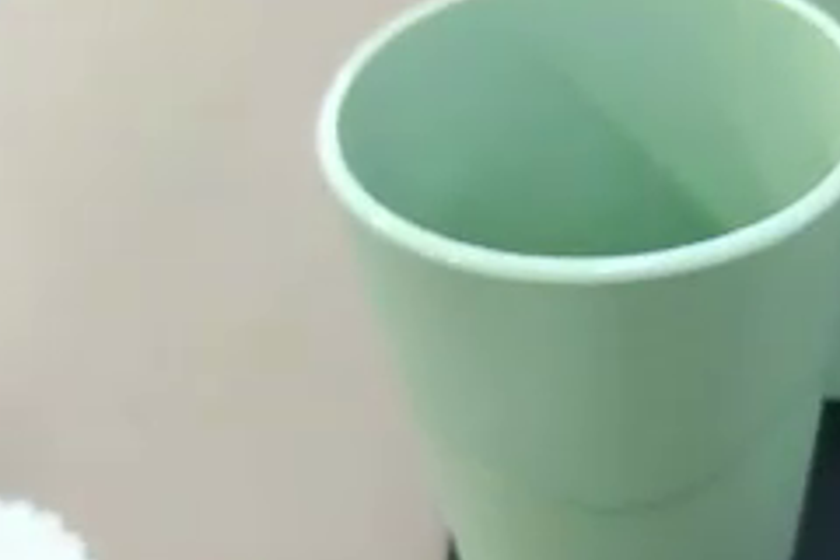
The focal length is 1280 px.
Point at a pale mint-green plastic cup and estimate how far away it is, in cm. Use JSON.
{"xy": [596, 166], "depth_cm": 24.1}
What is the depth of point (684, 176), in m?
0.242
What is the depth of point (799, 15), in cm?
20.4
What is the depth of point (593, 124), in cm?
23.5
